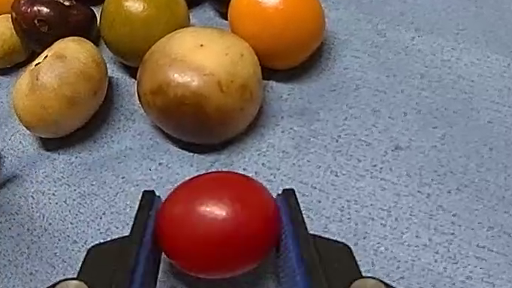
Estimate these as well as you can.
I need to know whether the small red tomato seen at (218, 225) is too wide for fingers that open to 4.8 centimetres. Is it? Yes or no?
No

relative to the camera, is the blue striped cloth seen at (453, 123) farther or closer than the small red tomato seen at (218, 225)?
Farther

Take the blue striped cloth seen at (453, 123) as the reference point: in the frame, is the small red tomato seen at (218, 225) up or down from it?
Down

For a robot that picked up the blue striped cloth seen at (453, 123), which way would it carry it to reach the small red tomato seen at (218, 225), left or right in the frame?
Left

